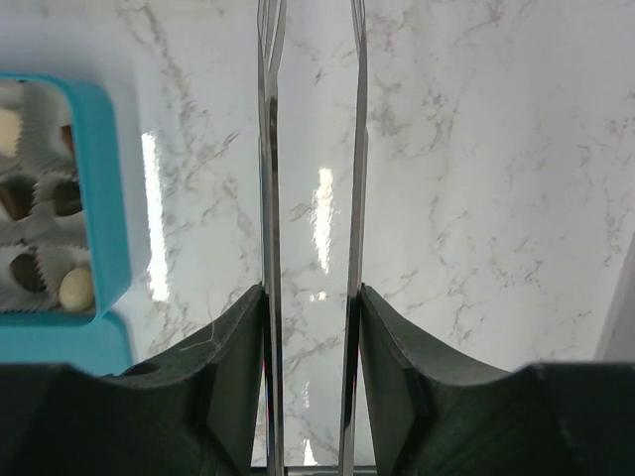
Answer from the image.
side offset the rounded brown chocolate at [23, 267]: 9.7 inches left.
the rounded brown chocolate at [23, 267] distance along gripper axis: 4.5 inches.
